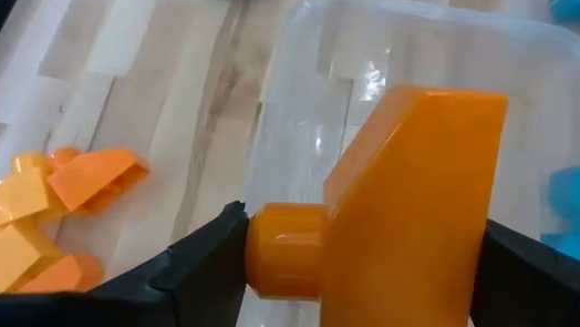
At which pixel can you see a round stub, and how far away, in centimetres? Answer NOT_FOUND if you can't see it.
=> x=287, y=251, 9.1 cm
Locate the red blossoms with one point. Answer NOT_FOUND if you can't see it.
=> NOT_FOUND
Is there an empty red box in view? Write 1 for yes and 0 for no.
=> 0
